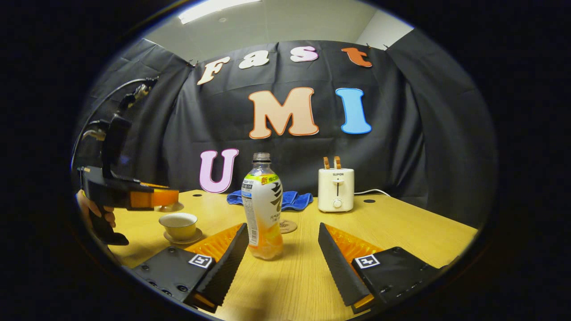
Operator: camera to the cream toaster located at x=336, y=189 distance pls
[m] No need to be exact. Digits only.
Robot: 0.41
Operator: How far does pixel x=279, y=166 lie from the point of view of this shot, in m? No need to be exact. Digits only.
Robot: 0.70
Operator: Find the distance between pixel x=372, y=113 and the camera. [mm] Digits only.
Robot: 573
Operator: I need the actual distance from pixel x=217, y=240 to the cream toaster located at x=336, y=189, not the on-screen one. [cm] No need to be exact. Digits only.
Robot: 38
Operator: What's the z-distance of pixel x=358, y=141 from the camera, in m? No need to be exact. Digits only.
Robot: 0.60
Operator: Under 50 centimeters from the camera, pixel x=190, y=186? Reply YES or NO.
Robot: NO
